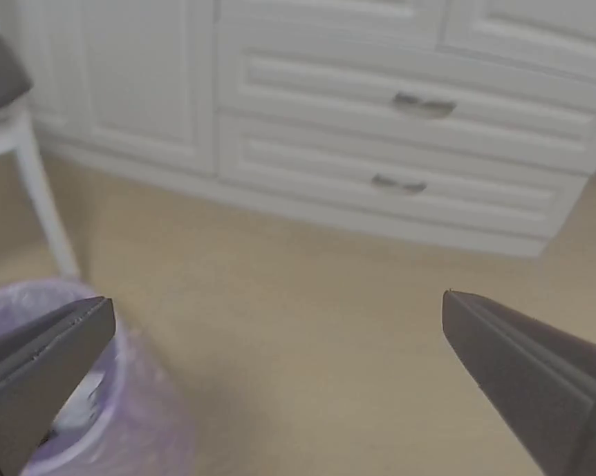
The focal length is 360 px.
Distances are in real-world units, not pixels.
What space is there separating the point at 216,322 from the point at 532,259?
0.735m

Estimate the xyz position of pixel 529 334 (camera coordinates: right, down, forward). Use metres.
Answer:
(0.051, 0.024, 0.076)

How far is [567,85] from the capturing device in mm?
513

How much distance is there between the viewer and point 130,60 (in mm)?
640

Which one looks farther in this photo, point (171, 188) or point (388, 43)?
point (171, 188)

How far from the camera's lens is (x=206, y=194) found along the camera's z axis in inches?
34.50

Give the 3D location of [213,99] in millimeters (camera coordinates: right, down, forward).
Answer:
(-171, -272, 671)

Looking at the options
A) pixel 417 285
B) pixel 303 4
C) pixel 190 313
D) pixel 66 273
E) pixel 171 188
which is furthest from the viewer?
pixel 171 188

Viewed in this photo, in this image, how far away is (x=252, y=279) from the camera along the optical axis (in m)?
0.737

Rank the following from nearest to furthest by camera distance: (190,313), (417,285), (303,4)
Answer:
(303,4)
(190,313)
(417,285)

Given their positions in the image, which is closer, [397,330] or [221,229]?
[397,330]

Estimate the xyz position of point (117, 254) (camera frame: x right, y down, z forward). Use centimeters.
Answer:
(-37.9, 5.1, 72.6)

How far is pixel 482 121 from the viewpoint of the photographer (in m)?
0.591

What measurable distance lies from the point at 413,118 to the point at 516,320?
60.1cm

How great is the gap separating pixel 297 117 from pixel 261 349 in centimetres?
42.7

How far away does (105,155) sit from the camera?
864 millimetres

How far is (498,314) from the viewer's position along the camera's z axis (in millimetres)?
87

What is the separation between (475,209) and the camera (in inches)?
29.12

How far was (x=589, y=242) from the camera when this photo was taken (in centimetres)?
87.4

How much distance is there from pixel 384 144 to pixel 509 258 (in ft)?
1.457

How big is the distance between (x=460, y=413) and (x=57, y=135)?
3.683ft

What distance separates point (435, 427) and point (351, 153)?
1.664ft

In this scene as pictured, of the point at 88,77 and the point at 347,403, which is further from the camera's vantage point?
the point at 88,77
